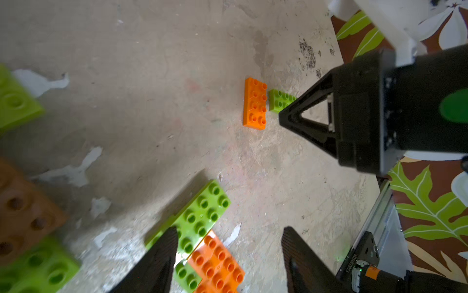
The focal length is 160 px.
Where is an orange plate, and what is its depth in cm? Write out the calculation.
Position in the image: (256, 88)
Endpoints: (254, 128), (256, 80)
Size in the image = sqrt((256 - 254)^2 + (128 - 80)^2) = 48 px
Physical size: about 6.4 cm
Distance from the camera = focal length * physical size / size in the image = 160 * 6.4 / 48 = 21.3 cm
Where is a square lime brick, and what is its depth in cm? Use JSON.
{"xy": [281, 99], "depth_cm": 25.5}
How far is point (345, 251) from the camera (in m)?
0.32
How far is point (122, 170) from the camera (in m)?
0.14
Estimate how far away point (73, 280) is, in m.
0.12
